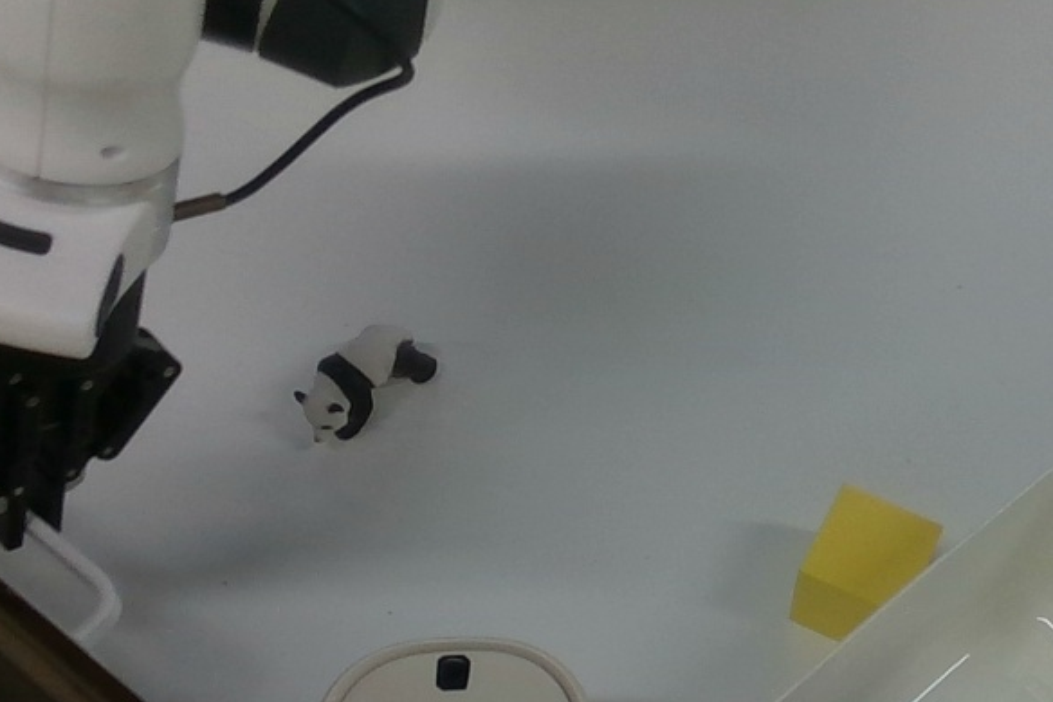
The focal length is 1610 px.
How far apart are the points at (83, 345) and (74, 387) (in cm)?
12.6
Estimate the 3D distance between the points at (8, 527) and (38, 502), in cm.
2.2
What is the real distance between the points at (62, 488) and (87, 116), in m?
0.23
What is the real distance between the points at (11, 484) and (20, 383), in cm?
6.0
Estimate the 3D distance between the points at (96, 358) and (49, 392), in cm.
5.0
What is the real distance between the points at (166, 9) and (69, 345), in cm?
12.1
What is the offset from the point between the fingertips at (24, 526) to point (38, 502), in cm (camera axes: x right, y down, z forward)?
0.8, -1.1, -0.3
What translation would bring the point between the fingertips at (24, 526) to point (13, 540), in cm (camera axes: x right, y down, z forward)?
0.1, 0.7, -1.5
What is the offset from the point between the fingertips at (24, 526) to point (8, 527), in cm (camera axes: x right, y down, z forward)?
0.1, 0.2, -1.9
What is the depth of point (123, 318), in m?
0.65
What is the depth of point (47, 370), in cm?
64.1
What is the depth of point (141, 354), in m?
0.72
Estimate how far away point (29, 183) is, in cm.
56.8
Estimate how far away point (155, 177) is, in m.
0.59
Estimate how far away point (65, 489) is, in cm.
74.0
